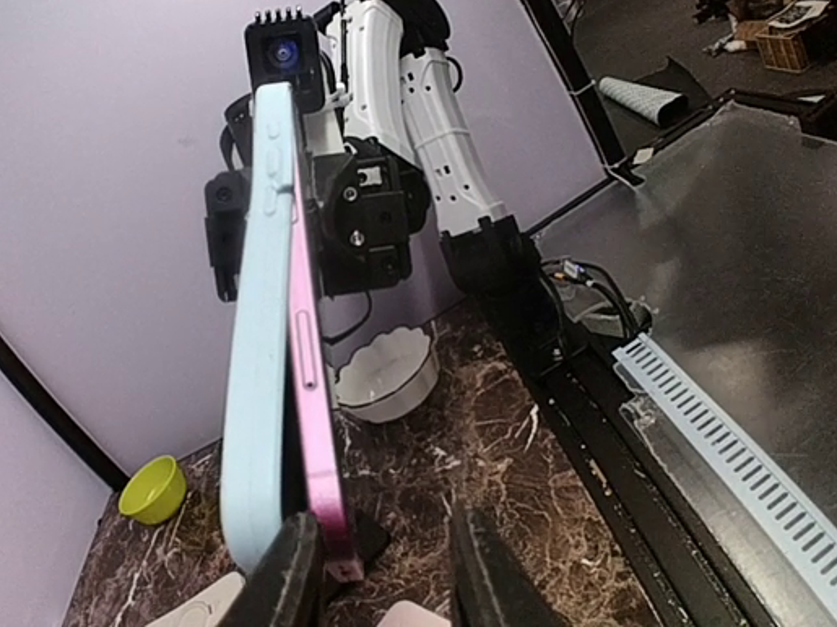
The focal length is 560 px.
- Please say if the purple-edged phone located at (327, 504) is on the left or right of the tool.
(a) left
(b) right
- (a) left
